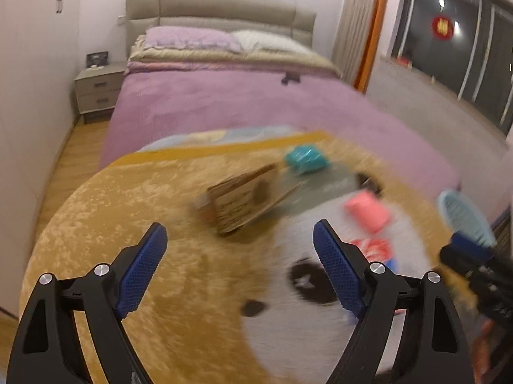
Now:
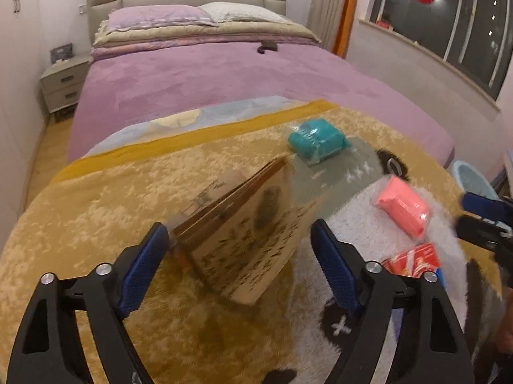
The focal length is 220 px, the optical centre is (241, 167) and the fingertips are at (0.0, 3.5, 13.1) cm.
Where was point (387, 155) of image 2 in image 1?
[366, 176]
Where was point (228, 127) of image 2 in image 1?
[244, 145]
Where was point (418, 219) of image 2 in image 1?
[375, 221]
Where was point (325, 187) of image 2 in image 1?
[305, 192]
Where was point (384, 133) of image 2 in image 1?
[369, 159]
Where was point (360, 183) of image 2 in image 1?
[335, 193]
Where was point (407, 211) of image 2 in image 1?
[366, 214]
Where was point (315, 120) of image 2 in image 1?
[310, 145]
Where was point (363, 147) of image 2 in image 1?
[345, 168]
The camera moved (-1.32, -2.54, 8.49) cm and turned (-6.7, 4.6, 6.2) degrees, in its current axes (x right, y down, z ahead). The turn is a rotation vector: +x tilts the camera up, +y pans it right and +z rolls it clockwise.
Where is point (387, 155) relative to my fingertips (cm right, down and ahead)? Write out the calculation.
Match in image 1: (366, 176)
Lens distortion: too large to triangulate
Depth ≈ 22.2 cm
Right of the camera ≈ 17.6 cm
Down from the camera ≈ -1.5 cm
Offset = (right, down, depth) - fingertips = (17.6, -1.5, 22.2) - (0.0, 3.5, 13.1) = (17.6, -5.0, 9.1) cm
Between the fingers? no
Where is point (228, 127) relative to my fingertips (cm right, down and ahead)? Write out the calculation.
Match in image 1: (244, 145)
Lens distortion: small
Corrected for the turn = (244, 145) rotated by (6.7, -4.6, -6.2) degrees = (222, 119)
Parallax in y = 119 - 127 = -8 px, too small to triangulate
Depth ≈ 22.3 cm
Right of the camera = (x - centre x) × depth / focal length = (228 - 241) × 22.3 / 220 = -1.3 cm
Down from the camera = (y - centre y) × depth / focal length = (127 - 167) × 22.3 / 220 = -4.1 cm
Offset = (right, down, depth) - fingertips = (-1.3, -4.1, 22.3) - (0.0, 3.5, 13.1) = (-1.3, -7.6, 9.2) cm
Between the fingers? no
